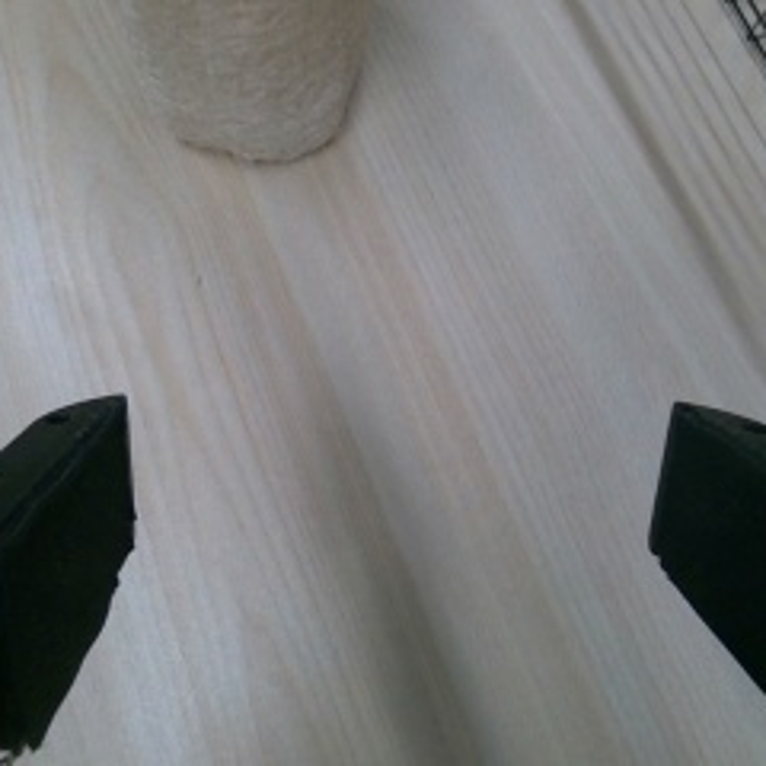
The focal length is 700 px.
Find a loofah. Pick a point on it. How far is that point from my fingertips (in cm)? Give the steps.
Where the fingertips would meet: pixel (379, 423), depth ≈ 11.2 cm
Loofah: pixel (253, 62), depth ≈ 14.9 cm
Ahead = object depth − fingertip depth = 14.9 − 11.2 = 3.7 cm
Right of the fingertips ≈ -2.4 cm
Down from the fingertips ≈ -7.6 cm
Straight-line distance = √(ahead² + right² + down²) = √(3.7² + (-2.4)² + (-7.6)²) = 8.8 cm
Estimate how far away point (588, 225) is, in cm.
17.7
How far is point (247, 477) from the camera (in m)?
0.170
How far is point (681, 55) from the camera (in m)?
0.184
